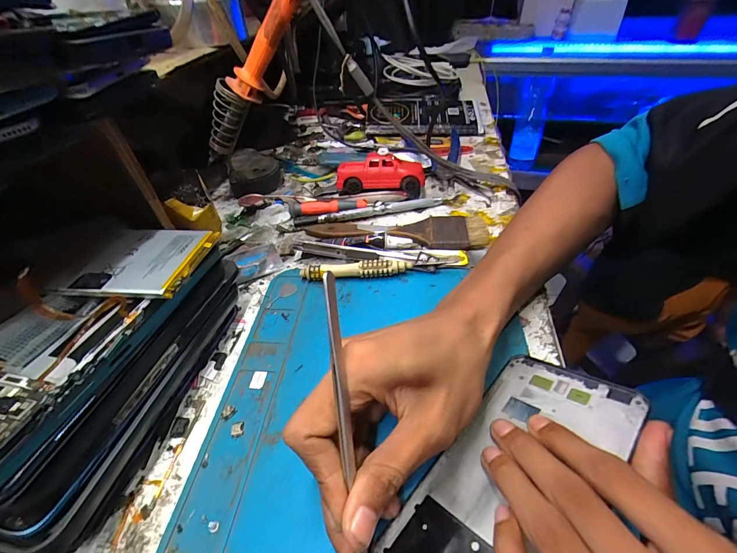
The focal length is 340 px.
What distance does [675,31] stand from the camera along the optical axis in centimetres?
86.2

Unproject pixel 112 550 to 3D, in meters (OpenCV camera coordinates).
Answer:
(-0.128, 0.137, 0.171)

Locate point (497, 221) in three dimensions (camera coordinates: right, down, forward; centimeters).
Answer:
(12.8, -5.4, 33.9)

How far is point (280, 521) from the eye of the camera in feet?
0.559

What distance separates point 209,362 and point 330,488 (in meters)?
0.143

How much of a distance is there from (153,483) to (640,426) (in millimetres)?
255

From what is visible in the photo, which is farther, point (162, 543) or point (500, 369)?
point (500, 369)

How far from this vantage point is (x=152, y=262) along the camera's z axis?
201 mm

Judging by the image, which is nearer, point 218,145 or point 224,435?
point 224,435

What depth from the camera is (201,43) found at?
36.8 cm

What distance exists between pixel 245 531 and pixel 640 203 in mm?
338

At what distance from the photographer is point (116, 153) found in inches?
9.78

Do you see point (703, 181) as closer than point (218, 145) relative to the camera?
Yes

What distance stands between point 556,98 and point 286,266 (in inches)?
45.24

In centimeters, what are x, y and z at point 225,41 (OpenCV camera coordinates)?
(-15.0, -24.6, 35.9)

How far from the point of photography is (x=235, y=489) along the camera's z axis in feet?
0.607

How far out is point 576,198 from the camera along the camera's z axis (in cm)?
25.5

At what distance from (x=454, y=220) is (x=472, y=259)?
2.00 inches

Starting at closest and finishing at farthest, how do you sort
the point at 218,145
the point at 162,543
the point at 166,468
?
the point at 162,543, the point at 166,468, the point at 218,145

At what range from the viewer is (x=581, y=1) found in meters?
0.911

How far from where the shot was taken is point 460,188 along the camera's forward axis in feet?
1.264

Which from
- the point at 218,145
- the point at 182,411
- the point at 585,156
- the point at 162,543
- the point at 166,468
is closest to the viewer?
the point at 162,543

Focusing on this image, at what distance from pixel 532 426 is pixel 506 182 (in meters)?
0.284
